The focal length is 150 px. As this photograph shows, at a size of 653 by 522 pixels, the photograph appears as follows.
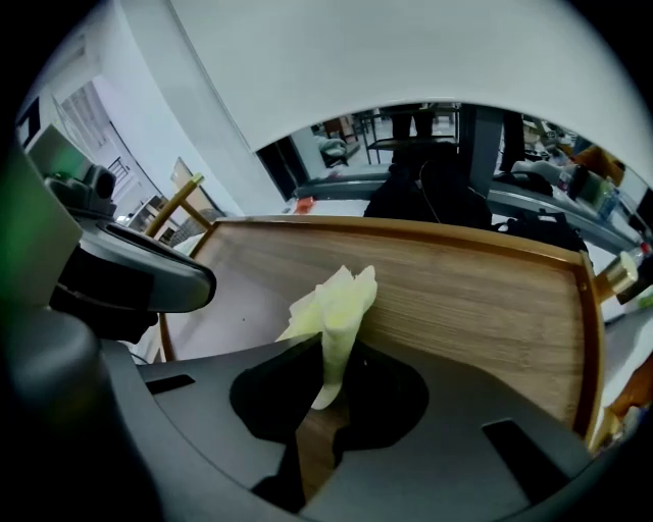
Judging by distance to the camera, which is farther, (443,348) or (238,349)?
(238,349)

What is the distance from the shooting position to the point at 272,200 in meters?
0.81

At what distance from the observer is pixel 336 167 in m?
1.06

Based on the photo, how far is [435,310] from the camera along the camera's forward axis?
93 millimetres

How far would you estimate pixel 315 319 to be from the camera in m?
0.12

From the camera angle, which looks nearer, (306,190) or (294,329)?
(294,329)

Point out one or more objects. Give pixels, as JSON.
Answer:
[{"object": "pale yellow cloth", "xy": [332, 305]}]

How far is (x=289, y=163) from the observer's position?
0.81m

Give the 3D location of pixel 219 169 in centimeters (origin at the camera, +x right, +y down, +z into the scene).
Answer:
(-49.5, -39.9, 53.5)

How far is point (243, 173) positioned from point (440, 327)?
871mm

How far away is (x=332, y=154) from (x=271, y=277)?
1.39 metres

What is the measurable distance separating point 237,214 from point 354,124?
3923mm

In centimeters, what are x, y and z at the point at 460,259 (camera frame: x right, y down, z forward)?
(10.2, -0.1, 10.2)

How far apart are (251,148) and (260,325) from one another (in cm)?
80.5

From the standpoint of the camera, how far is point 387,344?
9.5 centimetres

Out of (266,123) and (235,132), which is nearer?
(266,123)

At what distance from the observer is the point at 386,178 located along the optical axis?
2.105ft

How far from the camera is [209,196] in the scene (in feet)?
2.51
